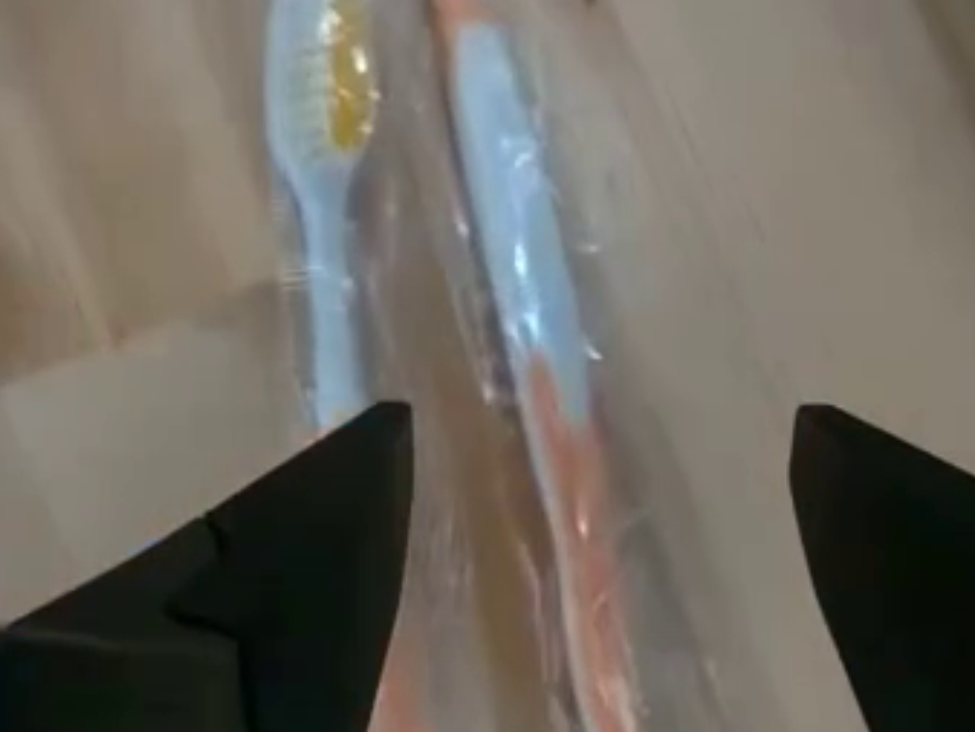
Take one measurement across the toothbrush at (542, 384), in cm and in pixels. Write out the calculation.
Actual span ≈ 1.1 cm
Edge pixels: (515, 390), (588, 374)
Span in the image = √((588 - 515)² + (390 - 374)²) = 75 px
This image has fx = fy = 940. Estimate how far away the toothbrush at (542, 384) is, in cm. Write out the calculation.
Depth = focal length × actual span / span in the image = 940 × 1.1 / 75 = 13.8 cm
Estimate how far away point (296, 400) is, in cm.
13.5
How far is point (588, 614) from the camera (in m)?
0.139
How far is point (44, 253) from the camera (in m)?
0.132
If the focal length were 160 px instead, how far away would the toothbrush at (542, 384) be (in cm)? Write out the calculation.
Depth = focal length × actual span / span in the image = 160 × 1.1 / 75 = 2.3 cm
